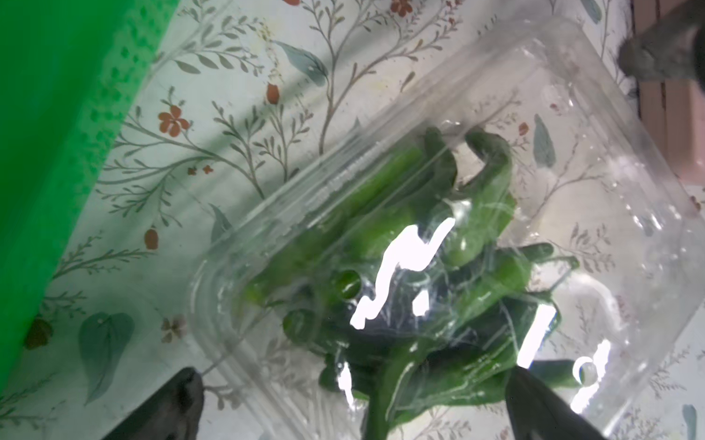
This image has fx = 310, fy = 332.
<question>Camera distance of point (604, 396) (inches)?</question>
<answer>Approximately 7.8 inches.</answer>
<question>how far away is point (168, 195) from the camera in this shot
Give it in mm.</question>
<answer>Approximately 140 millimeters.</answer>
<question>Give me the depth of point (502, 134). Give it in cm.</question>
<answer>Approximately 19.0 centimeters.</answer>
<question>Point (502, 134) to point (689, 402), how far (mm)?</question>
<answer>Approximately 214 millimeters.</answer>
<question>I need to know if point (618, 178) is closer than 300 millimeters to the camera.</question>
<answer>Yep.</answer>
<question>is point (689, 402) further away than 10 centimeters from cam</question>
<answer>Yep.</answer>
